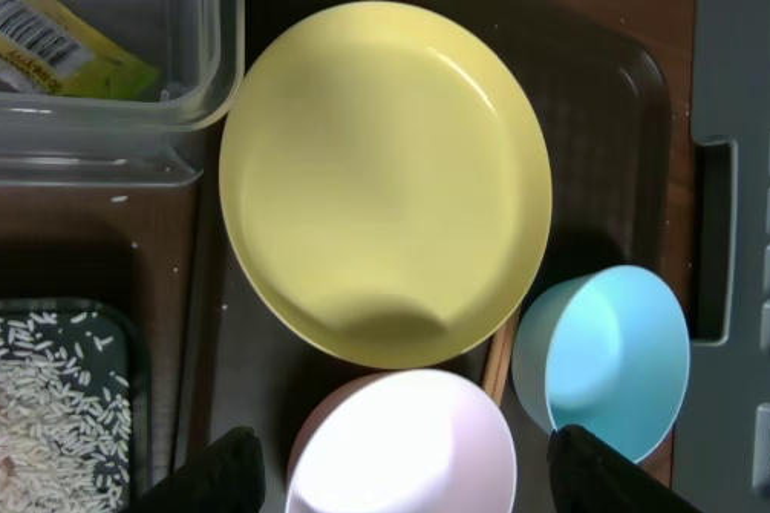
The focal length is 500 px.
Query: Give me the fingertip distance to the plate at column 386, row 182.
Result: 19.4 centimeters
